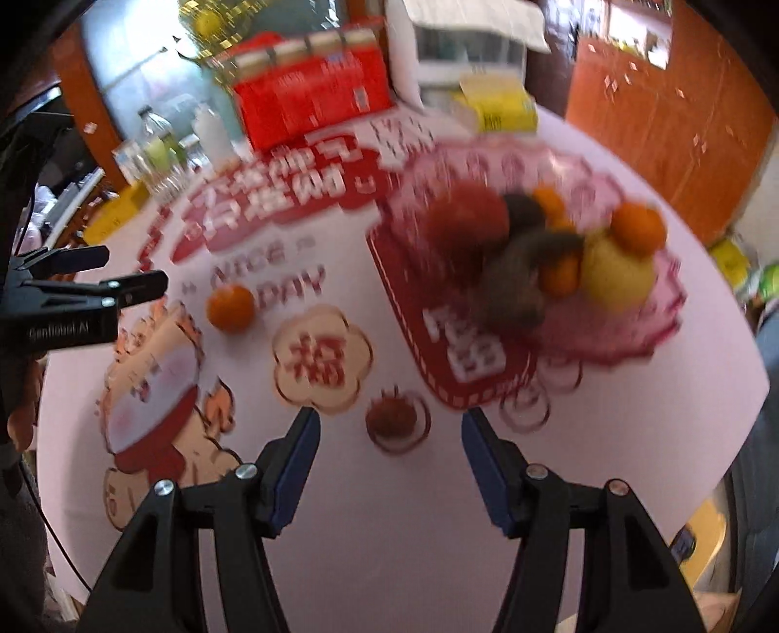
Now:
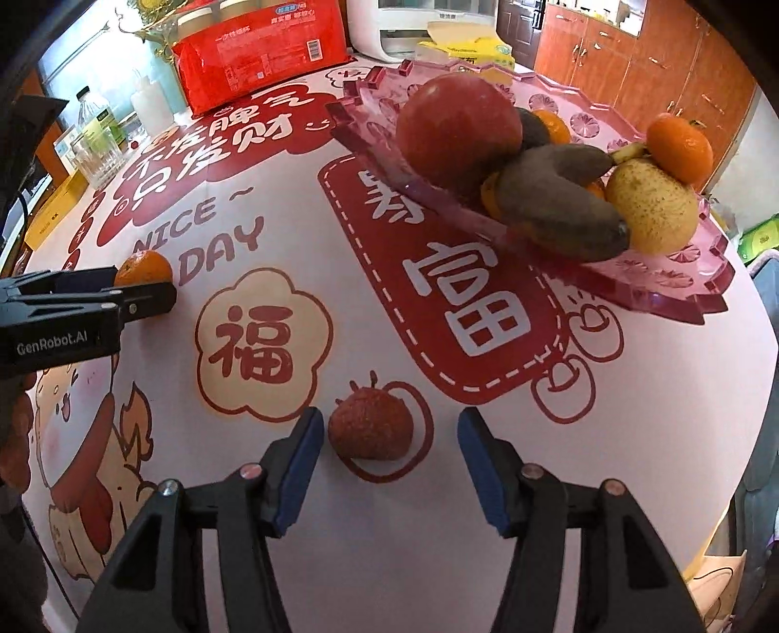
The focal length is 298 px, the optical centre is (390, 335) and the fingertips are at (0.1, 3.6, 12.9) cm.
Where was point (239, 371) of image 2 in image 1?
[306, 377]
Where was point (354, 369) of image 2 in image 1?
[385, 381]
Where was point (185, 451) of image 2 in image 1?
[260, 429]
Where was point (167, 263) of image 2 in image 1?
[251, 295]
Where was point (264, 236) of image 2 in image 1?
[325, 281]
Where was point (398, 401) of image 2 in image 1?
[410, 404]
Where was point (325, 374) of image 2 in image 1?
[366, 383]
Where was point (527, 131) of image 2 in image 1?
[523, 214]
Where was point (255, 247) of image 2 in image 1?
[318, 288]
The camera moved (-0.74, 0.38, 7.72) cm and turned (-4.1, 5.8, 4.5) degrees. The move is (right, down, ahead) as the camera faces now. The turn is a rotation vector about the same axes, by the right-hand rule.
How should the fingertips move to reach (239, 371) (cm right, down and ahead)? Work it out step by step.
Match in image 1: (306, 377)
Lens distortion: too large to triangulate
Estimated depth ~ 13.6 cm
Right of the camera ~ -7.6 cm
Down from the camera ~ 1.8 cm
Offset = (right, down, depth) - fingertips = (-7.6, 1.8, 13.6) - (0.1, 3.6, 12.9) = (-7.7, -1.8, 0.7) cm
Between the fingers? no
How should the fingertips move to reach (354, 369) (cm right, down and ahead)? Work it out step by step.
Match in image 1: (385, 381)
Lens distortion: small
Corrected for the turn = (385, 381) rotated by (4.1, -5.8, -4.5) degrees = (358, 361)
Disparity in y = 361 - 369 = -8 px, too small to triangulate
Estimated depth ~ 13.6 cm
Right of the camera = (x - centre x) * depth / focal length = (354 - 390) * 13.6 / 298 = -1.6 cm
Down from the camera = (y - centre y) * depth / focal length = (369 - 335) * 13.6 / 298 = 1.6 cm
Offset = (right, down, depth) - fingertips = (-1.6, 1.6, 13.6) - (0.1, 3.6, 12.9) = (-1.7, -2.0, 0.7) cm
Between the fingers? no
